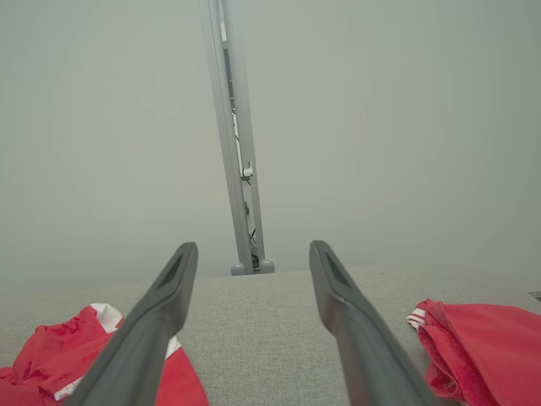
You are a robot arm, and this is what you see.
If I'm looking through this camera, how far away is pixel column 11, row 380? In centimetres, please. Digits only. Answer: 21.1
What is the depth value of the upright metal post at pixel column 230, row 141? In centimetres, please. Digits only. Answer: 64.2
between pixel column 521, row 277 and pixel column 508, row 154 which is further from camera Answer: pixel column 521, row 277
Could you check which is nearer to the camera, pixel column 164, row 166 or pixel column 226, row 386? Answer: pixel column 226, row 386
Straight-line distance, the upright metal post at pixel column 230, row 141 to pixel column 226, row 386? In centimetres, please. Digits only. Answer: 50.8
